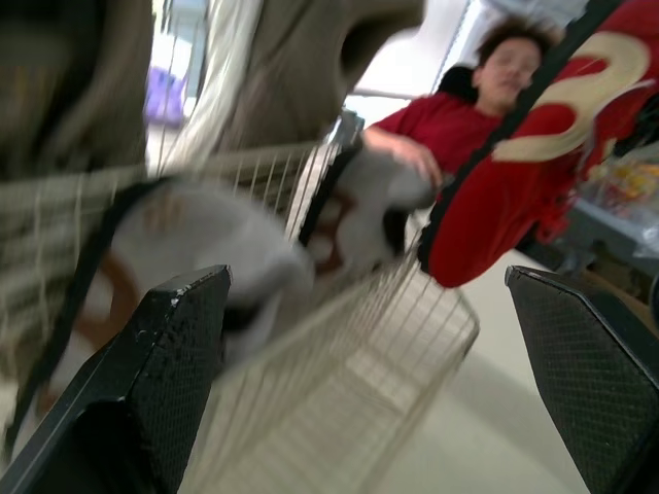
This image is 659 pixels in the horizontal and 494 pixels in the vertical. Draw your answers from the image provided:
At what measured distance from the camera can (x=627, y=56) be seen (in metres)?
0.162

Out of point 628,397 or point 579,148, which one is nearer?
point 628,397

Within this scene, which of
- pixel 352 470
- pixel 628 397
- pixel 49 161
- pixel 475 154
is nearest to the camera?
pixel 628 397

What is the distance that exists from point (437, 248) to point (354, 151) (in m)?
0.080

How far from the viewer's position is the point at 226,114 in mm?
224

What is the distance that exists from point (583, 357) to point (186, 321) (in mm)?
71

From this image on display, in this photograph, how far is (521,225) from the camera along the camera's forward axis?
197 mm

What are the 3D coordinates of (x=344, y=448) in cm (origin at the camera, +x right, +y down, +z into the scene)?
(0.8, 14.7, 29.3)

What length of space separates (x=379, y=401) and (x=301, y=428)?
78 millimetres

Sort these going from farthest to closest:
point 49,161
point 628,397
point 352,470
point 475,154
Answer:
point 352,470, point 475,154, point 49,161, point 628,397

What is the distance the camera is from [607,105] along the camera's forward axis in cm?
16.3

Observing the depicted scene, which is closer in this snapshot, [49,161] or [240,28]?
[49,161]

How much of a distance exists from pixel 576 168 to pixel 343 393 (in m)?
0.241

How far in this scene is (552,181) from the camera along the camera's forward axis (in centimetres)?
18.3

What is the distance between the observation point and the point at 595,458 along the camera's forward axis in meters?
0.068

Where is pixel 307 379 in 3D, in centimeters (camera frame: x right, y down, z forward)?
(-2.1, 10.6, 32.4)

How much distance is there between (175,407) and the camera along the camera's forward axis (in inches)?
2.71

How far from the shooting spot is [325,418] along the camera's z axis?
12.10 inches

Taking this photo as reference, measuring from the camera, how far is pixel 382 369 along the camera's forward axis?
14.57 inches

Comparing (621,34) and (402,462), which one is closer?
(621,34)

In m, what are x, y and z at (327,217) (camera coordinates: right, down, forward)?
(-0.003, -0.017, 0.240)

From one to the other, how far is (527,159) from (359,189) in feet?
0.299

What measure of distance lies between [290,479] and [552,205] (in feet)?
0.740
